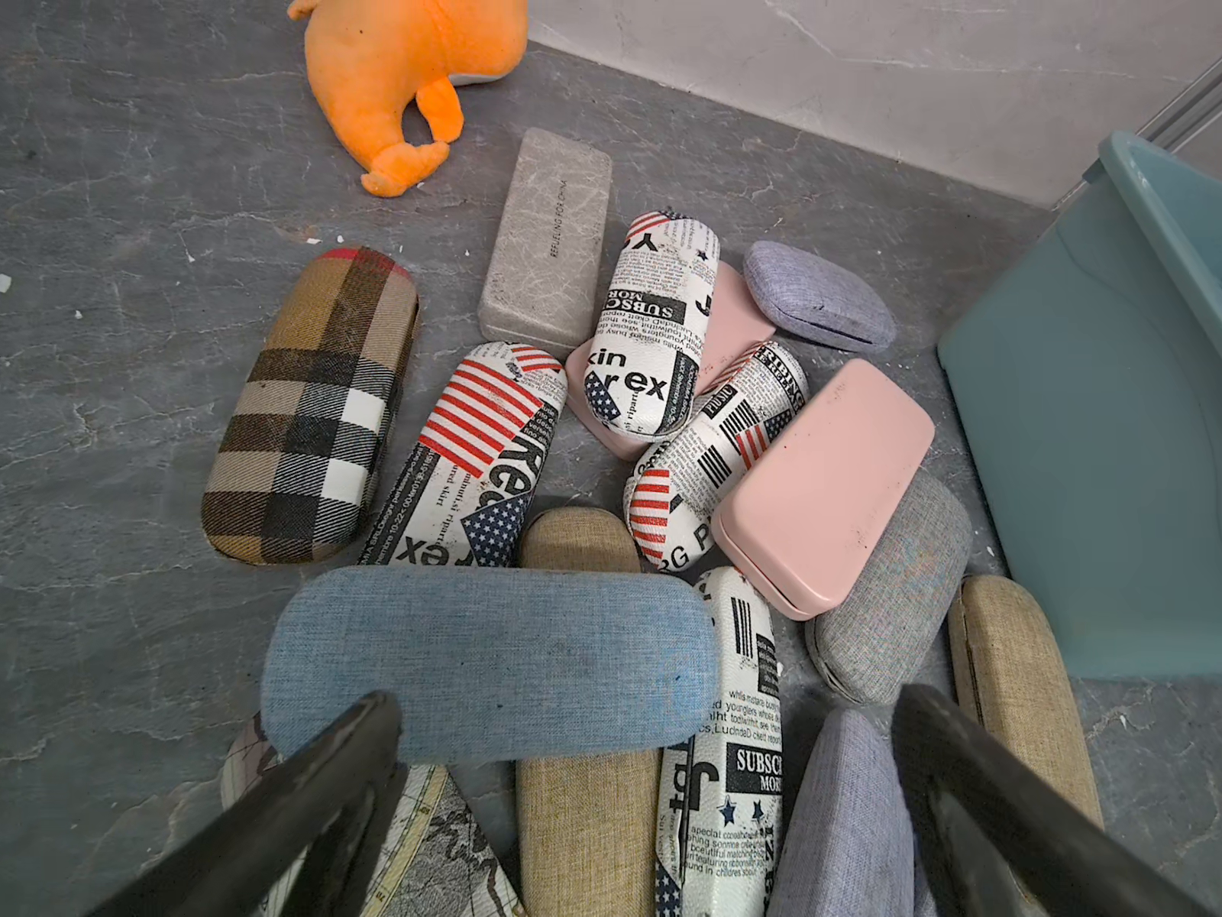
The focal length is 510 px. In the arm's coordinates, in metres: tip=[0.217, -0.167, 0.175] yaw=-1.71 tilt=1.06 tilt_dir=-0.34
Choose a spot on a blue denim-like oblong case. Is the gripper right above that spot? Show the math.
Blue denim-like oblong case: pixel (489, 658)
Spot straight below the gripper: (554, 750)
Offset right in the image: about -0.026 m
Offset up in the image: about 0.026 m
Image right, in the arm's axes = (cos(yaw), sin(yaw)) = (cos(-1.71), sin(-1.71)) = (-0.139, -0.990)
Image up, in the arm's axes = (-sin(yaw), cos(yaw)) = (0.990, -0.139)
Move = offset right * image right + offset up * image up = -0.026 * (-0.139, -0.990) + 0.026 * (0.990, -0.139) = (0.029, 0.022) m
Goal = tip + move = (0.217, -0.167) + (0.029, 0.022) = (0.246, -0.145) m
Distance to move = sqrt(0.029^2 + 0.022^2) = 0.036 m
Lined up (within 0.02 m)? 0.036 >= 0.02, so no
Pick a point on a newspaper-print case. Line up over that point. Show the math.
Newspaper-print case: pixel (722, 754)
Spot straight below the gripper: (554, 750)
Offset right in the image: about 0.069 m
Offset up in the image: about 0.000 m
Image right, in the arm's axes = (cos(yaw), sin(yaw)) = (cos(-1.71), sin(-1.71)) = (-0.139, -0.990)
Image up, in the arm's axes = (-sin(yaw), cos(yaw)) = (0.990, -0.139)
Move = offset right * image right + offset up * image up = 0.069 * (-0.139, -0.990) + 0.000 * (0.990, -0.139) = (-0.010, -0.068) m
Goal = tip + move = (0.217, -0.167) + (-0.010, -0.068) = (0.207, -0.235) m
Distance to move = sqrt((-0.010)^2 + (-0.068)^2) = 0.069 m
Lined up before the move (within 0.02 m)? 0.069 >= 0.02, so no
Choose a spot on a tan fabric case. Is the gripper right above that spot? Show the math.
Tan fabric case: pixel (585, 800)
Spot straight below the gripper: (554, 750)
Offset right in the image: about 0.020 m
Offset up in the image: about -0.014 m
Image right, in the arm's axes = (cos(yaw), sin(yaw)) = (cos(-1.71), sin(-1.71)) = (-0.139, -0.990)
Image up, in the arm's axes = (-sin(yaw), cos(yaw)) = (0.990, -0.139)
Move = offset right * image right + offset up * image up = 0.020 * (-0.139, -0.990) + (-0.014) * (0.990, -0.139) = (-0.017, -0.018) m
Goal = tip + move = (0.217, -0.167) + (-0.017, -0.018) = (0.200, -0.185) m
Distance to move = sqrt((-0.017)^2 + (-0.018)^2) = 0.025 m
Lined up (within 0.02 m)? 0.025 >= 0.02, so no
